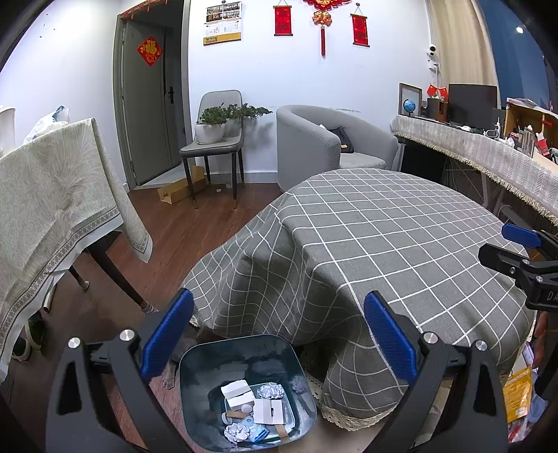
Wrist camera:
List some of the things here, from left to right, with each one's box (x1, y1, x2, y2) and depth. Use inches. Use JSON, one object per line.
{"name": "cardboard box", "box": [158, 166, 206, 205], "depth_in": 58.6}
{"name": "dark green trash bin", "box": [179, 335, 317, 452], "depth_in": 15.1}
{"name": "gray chair", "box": [180, 90, 245, 209], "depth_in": 49.0}
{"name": "gray checkered tablecloth", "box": [183, 169, 534, 420], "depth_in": 9.3}
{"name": "potted green plant", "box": [195, 104, 228, 144], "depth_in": 48.8}
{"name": "white paper box", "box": [221, 380, 250, 400], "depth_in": 17.3}
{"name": "white paper box", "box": [227, 390, 255, 411], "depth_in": 16.4}
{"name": "crumpled white paper", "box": [257, 383, 284, 399], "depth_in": 18.6}
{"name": "gray chair", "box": [276, 105, 398, 192], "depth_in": 40.2}
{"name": "blue globe", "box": [403, 99, 416, 113], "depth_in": 50.5}

